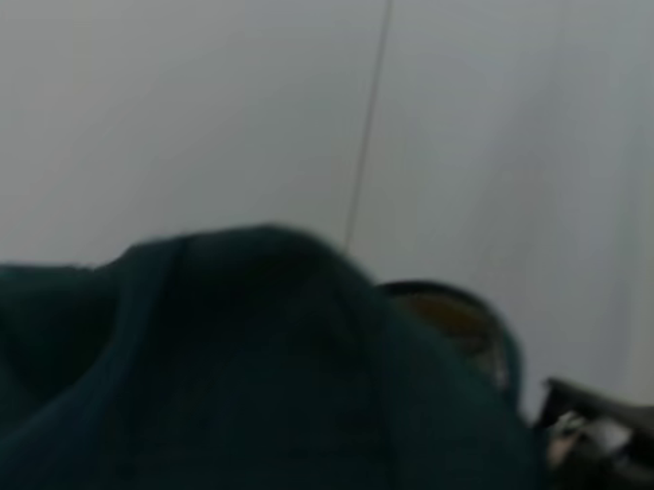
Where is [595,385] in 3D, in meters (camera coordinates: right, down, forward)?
(0.383, 0.201, 1.181)

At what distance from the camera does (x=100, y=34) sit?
55.7 centimetres

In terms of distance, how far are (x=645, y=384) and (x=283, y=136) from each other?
0.889m

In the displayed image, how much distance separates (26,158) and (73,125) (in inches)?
1.59

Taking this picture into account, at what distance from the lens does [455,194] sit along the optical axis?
35.01 inches

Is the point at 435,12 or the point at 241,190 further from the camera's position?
the point at 435,12

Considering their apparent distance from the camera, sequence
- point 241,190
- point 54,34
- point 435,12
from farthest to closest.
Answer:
point 435,12
point 241,190
point 54,34

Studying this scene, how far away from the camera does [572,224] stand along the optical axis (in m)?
1.098

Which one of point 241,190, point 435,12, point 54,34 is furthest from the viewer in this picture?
point 435,12

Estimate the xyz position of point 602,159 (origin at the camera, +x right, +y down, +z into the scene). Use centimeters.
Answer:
(38.6, -12.0, 115.8)

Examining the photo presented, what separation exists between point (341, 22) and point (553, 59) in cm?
40.6

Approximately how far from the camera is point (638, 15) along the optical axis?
122.9cm

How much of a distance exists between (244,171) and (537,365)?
555 millimetres

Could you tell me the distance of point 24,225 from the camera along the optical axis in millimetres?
524

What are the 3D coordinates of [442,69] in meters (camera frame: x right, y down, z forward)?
(0.120, -0.184, 0.859)

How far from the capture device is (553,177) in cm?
105.2

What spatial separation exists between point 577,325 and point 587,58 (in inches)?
14.20

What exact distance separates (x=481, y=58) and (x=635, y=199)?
1.548 ft

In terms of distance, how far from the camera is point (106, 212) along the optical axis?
56.8 centimetres

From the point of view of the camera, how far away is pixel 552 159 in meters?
1.047

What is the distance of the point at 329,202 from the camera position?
73.7 cm

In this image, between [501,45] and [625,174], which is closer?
[501,45]

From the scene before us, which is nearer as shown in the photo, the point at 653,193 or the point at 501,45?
the point at 501,45
